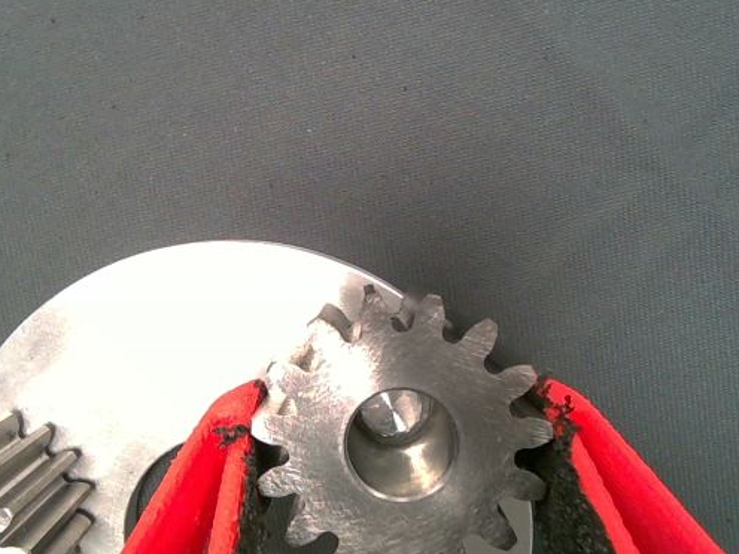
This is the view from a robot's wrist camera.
how far apart the round steel plate at column 146, row 344 and the point at column 395, row 519
Measure in centimetres. Use a full sentence. Measured point to point, the round steel plate at column 146, row 344 and the point at column 395, row 519 are 7.9 centimeters apart.
What's farther from the viewpoint: the smaller gear at column 401, row 444 or the point at column 592, row 6? Use a full sentence. Out of the smaller gear at column 401, row 444 and the point at column 592, row 6, the one further from the camera is the point at column 592, row 6.
How far off is the point at column 592, row 6 from the point at column 222, row 115 (centimetres)? Use a full sentence. distance from the point at column 222, row 115 to the point at column 592, row 6 is roughly 9.0 centimeters
How big is the depth gap between the point at column 650, row 334 and the point at column 395, row 519 (centimetres)? Use a full sentence. The depth offset of the point at column 650, row 334 relative to the point at column 395, row 519 is 6.4 centimeters.
For this photo, is the point at column 164, row 541 or the round steel plate at column 146, row 344 closer to the camera? Use a full sentence. Between the point at column 164, row 541 and the round steel plate at column 146, row 344, the one more in the foreground is the point at column 164, row 541.
What's the depth to the point at column 686, row 341 (centimetres)? Use a full sentence. The z-distance from the camera to the point at column 686, row 341 is 14.1 centimeters.
